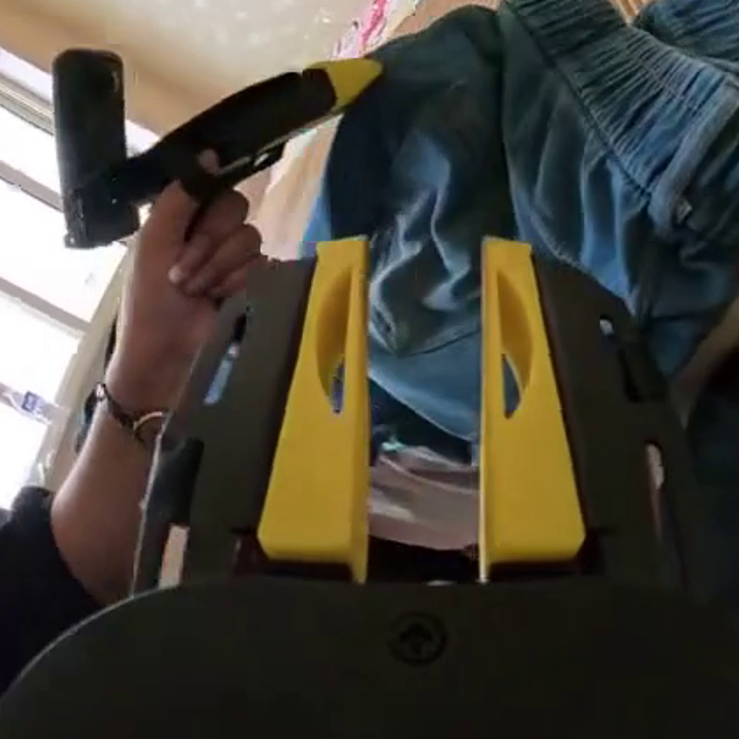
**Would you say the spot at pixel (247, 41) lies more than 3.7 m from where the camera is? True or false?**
False

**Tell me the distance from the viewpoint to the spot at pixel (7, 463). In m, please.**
I'd estimate 1.50 m.

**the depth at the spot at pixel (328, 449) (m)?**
The depth is 0.08 m.

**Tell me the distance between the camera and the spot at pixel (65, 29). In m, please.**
I'd say 1.71 m.

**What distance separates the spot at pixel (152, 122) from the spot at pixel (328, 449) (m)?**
Best guess: 2.34 m.

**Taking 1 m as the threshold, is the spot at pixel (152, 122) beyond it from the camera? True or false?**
True

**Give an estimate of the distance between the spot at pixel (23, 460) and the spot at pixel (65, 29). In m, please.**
They're about 1.90 m apart.

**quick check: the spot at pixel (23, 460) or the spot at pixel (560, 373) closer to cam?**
Going with the spot at pixel (560, 373).

